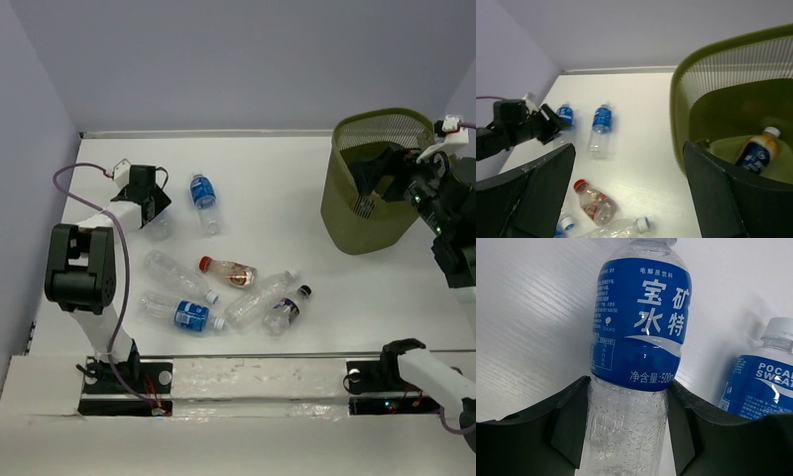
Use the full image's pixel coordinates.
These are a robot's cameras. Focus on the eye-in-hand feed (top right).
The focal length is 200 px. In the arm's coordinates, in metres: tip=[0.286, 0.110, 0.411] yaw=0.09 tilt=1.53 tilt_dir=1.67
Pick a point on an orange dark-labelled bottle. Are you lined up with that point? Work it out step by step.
Orange dark-labelled bottle: at (756, 151)
Going straight down, the gripper lands at: (695, 226)
Error right in the picture ≈ 0.161 m
Error up in the picture ≈ 0.123 m
Picture right, in the arm's axes = (cos(yaw), sin(yaw)) = (cos(0.09), sin(0.09)) = (0.996, 0.090)
Picture up, in the arm's axes = (-sin(yaw), cos(yaw)) = (-0.090, 0.996)
Move = error right × picture right + error up × picture up = 0.161 × (0.996, 0.090) + 0.123 × (-0.090, 0.996) = (0.149, 0.137) m
Target = tip + move = (0.286, 0.110) + (0.149, 0.137) = (0.435, 0.247) m
Distance to move = √(0.149² + 0.137²) = 0.202 m
Lined up (within 0.02 m)? 0.202 ≥ 0.02, so no
